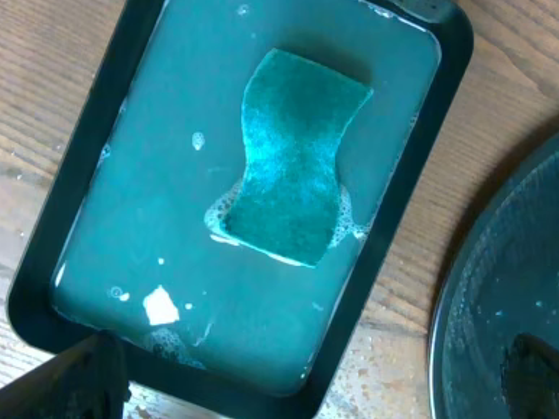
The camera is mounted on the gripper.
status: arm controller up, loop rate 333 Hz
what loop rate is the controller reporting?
The controller is reporting a loop rate of 333 Hz.
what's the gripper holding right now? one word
Nothing
distance camera the spot at pixel <124, 296>
[cm] A rough figure will do. Reply in plain English.
The range from the camera to the spot at pixel <124, 296> is 31 cm.
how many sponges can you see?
Just one
How far does the camera sit from the spot at pixel <402, 85>? [cm] A rough figure will do. Reply in plain English.
The spot at pixel <402, 85> is at a depth of 29 cm.
Estimate the distance between the camera and the sponge at <289, 155>. [cm] A rough figure will do. Reply in plain English.
Relative to the camera, the sponge at <289, 155> sits at a depth of 27 cm.
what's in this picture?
A teal-green sponge sits in a dark rectangular tray of soapy liquid on a wooden surface, with part of a dark round object at the right and gripper fingers at the bottom corners.
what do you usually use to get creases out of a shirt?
An iron
